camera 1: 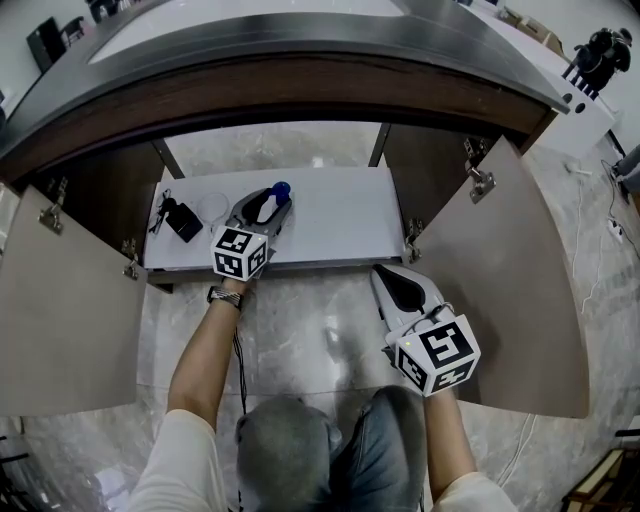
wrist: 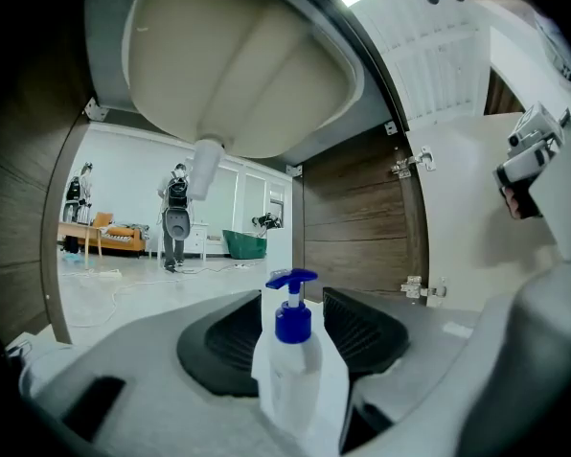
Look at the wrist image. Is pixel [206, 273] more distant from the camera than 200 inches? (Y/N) N
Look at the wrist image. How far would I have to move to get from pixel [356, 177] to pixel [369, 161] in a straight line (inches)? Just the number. 2.4
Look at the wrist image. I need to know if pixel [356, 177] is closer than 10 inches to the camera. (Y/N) N
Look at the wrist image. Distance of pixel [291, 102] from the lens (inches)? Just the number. 7.7
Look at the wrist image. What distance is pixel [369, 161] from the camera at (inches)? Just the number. 14.1
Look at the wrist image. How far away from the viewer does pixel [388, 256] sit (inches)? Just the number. 12.5
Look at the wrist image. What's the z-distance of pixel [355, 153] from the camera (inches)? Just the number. 15.4
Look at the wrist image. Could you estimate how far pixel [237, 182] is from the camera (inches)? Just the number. 167.1
